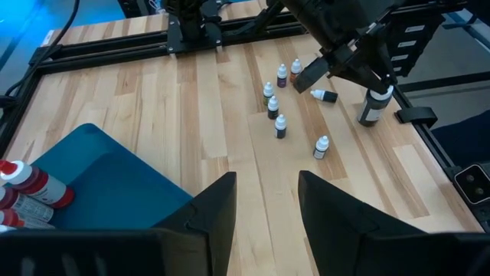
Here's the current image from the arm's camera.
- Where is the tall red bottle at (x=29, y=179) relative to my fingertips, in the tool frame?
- Left 29.1 cm, down 10.0 cm and forward 18.2 cm
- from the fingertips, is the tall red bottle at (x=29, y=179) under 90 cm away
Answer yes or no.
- Yes
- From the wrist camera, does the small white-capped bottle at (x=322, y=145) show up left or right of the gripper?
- Right
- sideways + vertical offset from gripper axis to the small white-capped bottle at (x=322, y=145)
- Right 10.2 cm and down 7.7 cm
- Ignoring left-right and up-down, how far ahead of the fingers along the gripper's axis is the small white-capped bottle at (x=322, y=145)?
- 24.7 cm
